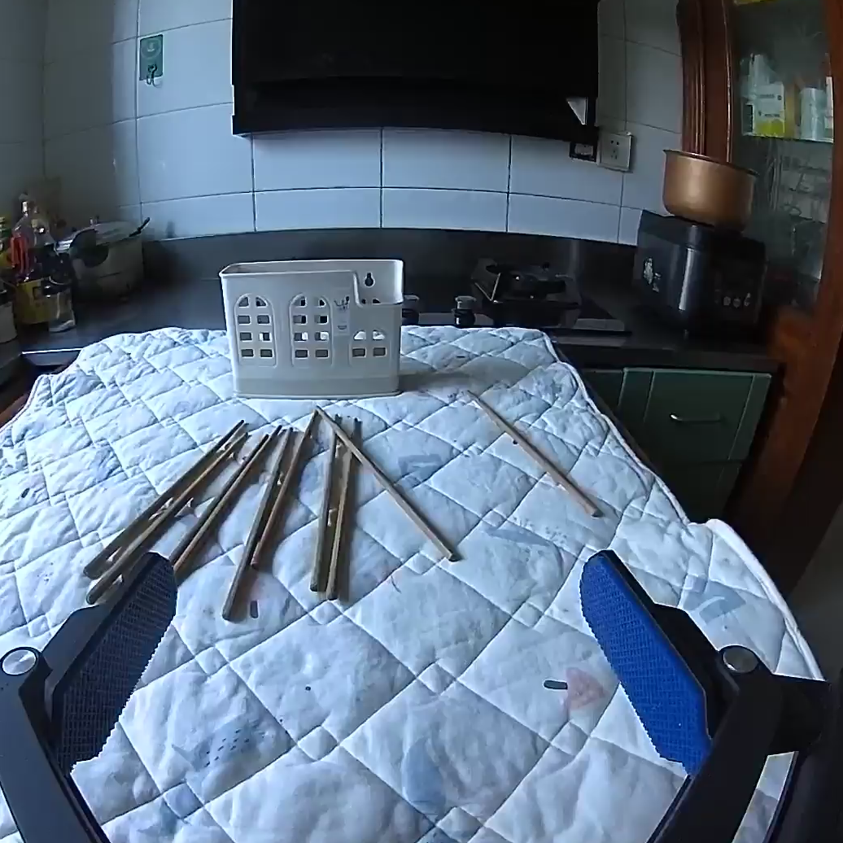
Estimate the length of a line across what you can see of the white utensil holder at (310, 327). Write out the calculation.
Physical size ~ 18.6 cm
Edge pixels: (228, 330), (399, 328)
Apparent size = sqrt((399 - 228)**2 + (330 - 328)**2) = 171 px
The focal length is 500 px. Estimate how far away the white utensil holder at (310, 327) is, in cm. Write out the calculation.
Depth = focal length * physical size / apparent size = 500 * 18.6 / 171 = 54.4 cm
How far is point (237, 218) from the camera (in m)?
1.21
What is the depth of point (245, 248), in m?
1.22
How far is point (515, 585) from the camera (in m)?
0.31
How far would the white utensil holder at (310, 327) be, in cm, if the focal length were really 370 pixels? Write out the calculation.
Depth = focal length * physical size / apparent size = 370 * 18.6 / 171 = 40.2 cm
